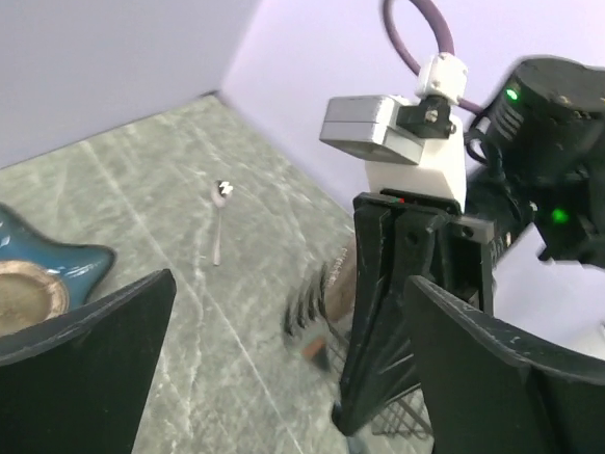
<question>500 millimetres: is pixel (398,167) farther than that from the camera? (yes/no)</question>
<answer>no</answer>
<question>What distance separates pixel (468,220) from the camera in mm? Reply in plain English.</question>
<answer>Approximately 203 millimetres.</answer>
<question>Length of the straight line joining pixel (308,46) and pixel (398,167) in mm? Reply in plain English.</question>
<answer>About 633 millimetres, straight-line.</answer>
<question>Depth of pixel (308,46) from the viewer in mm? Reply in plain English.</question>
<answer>Roughly 771 millimetres.</answer>
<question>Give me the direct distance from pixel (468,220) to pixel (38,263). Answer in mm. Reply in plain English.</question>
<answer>approx 463 millimetres</answer>
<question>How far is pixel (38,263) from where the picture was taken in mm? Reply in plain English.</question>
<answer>I'd estimate 459 millimetres.</answer>
